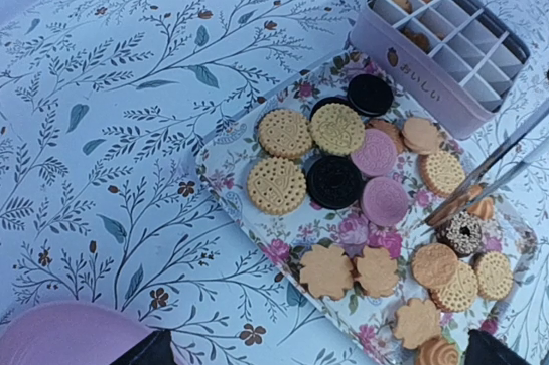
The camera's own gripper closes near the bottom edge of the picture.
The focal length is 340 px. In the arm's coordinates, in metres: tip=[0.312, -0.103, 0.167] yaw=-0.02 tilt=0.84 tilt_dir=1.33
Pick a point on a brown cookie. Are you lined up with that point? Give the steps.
Brown cookie: at (418, 318)
Where the gripper would land if it went straight down: (267, 325)
Error right in the image ≈ 0.118 m
Error up in the image ≈ 0.003 m
Image right, in the arm's axes = (cos(yaw), sin(yaw)) = (cos(-0.02), sin(-0.02)) = (1.000, -0.020)
Image up, in the arm's axes = (-sin(yaw), cos(yaw)) = (0.020, 1.000)
Move = error right × image right + error up × image up = 0.118 × (1.000, -0.020) + 0.003 × (0.020, 1.000) = (0.118, 0.001) m
New position = tip + move = (0.312, -0.103) + (0.118, 0.001) = (0.430, -0.102) m
Length of the move = √(0.118² + 0.001²) = 0.118 m
Lined up (within 0.02 m)? 0.118 ≥ 0.02, so no
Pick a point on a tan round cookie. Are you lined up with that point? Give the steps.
Tan round cookie: at (275, 180)
Where the gripper would land if it went straight down: (267, 325)
Error right in the image ≈ 0.001 m
Error up in the image ≈ 0.113 m
Image right, in the arm's axes = (cos(yaw), sin(yaw)) = (cos(-0.02), sin(-0.02)) = (1.000, -0.020)
Image up, in the arm's axes = (-sin(yaw), cos(yaw)) = (0.020, 1.000)
Move = error right × image right + error up × image up = 0.001 × (1.000, -0.020) + 0.113 × (0.020, 1.000) = (0.003, 0.113) m
New position = tip + move = (0.312, -0.103) + (0.003, 0.113) = (0.315, 0.010) m
Length of the move = √(0.003² + 0.113²) = 0.113 m
Lined up (within 0.02 m)? 0.113 ≥ 0.02, so no
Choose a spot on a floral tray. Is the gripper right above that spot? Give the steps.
Floral tray: at (226, 160)
Where the gripper would land if it went straight down: (267, 325)
Error right in the image ≈ -0.040 m
Error up in the image ≈ 0.131 m
Image right, in the arm's axes = (cos(yaw), sin(yaw)) = (cos(-0.02), sin(-0.02)) = (1.000, -0.020)
Image up, in the arm's axes = (-sin(yaw), cos(yaw)) = (0.020, 1.000)
Move = error right × image right + error up × image up = -0.040 × (1.000, -0.020) + 0.131 × (0.020, 1.000) = (-0.037, 0.132) m
New position = tip + move = (0.312, -0.103) + (-0.037, 0.132) = (0.275, 0.029) m
Length of the move = √((-0.037)² + 0.132²) = 0.137 m
Lined up (within 0.02 m)? 0.137 ≥ 0.02, so no
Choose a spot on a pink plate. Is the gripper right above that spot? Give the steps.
Pink plate: at (57, 345)
Where the gripper would land if it went straight down: (267, 325)
Error right in the image ≈ -0.163 m
Error up in the image ≈ -0.033 m
Image right, in the arm's axes = (cos(yaw), sin(yaw)) = (cos(-0.02), sin(-0.02)) = (1.000, -0.020)
Image up, in the arm's axes = (-sin(yaw), cos(yaw)) = (0.020, 1.000)
Move = error right × image right + error up × image up = -0.163 × (1.000, -0.020) + (-0.033) × (0.020, 1.000) = (-0.164, -0.030) m
New position = tip + move = (0.312, -0.103) + (-0.164, -0.030) = (0.148, -0.133) m
Length of the move = √((-0.164)² + (-0.030)²) = 0.167 m
Lined up (within 0.02 m)? 0.167 ≥ 0.02, so no
